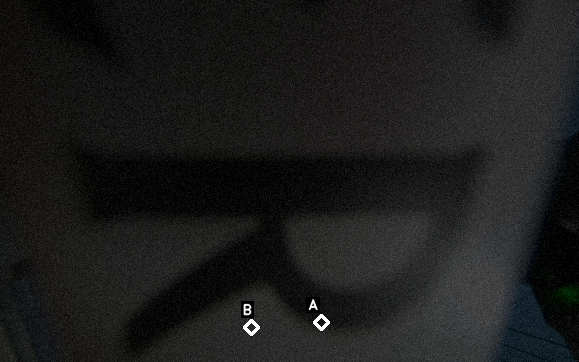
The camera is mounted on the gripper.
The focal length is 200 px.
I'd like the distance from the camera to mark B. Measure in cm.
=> ~6.6 centimetres
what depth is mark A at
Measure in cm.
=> ~7.3 centimetres
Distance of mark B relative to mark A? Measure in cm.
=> ~2.6 centimetres
